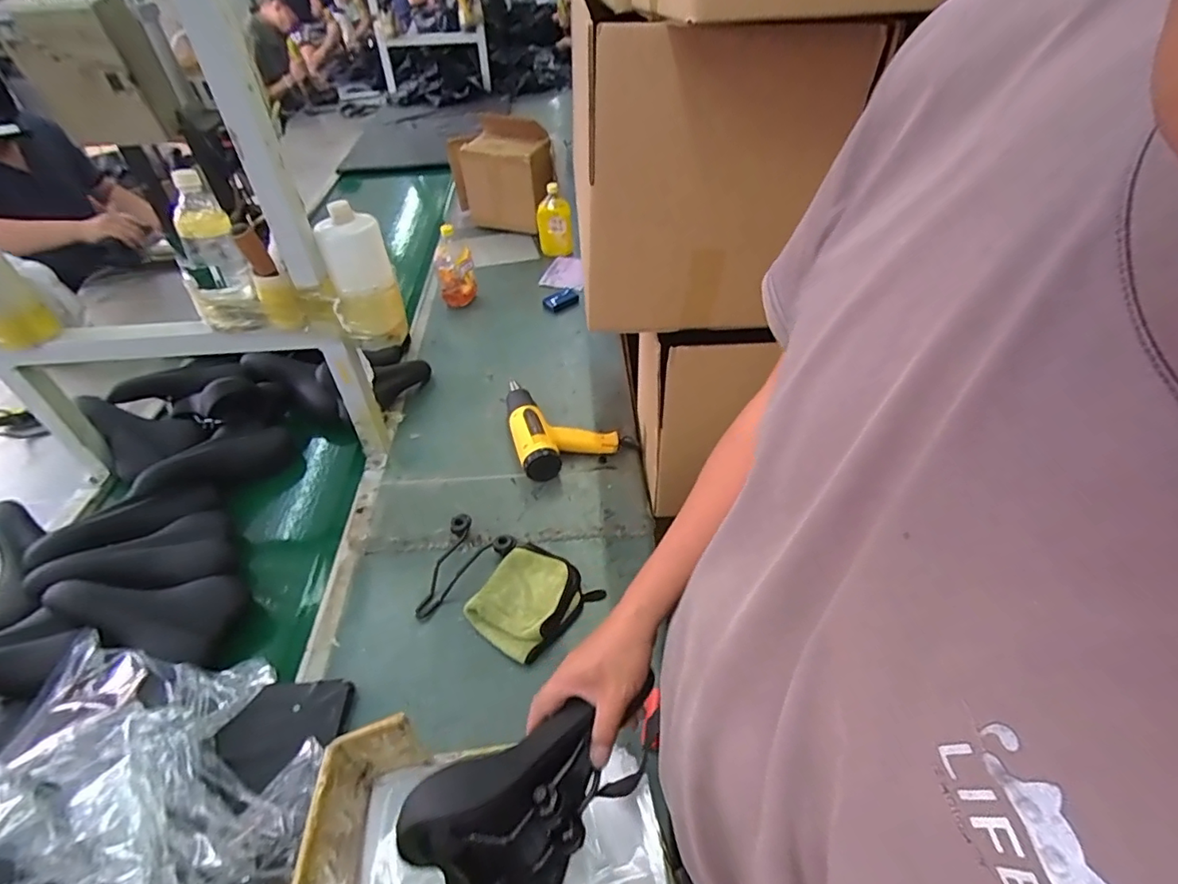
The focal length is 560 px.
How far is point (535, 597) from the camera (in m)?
0.830
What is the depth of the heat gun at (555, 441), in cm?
112.2
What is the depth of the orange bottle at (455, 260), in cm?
144.8
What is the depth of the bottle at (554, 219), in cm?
163.3
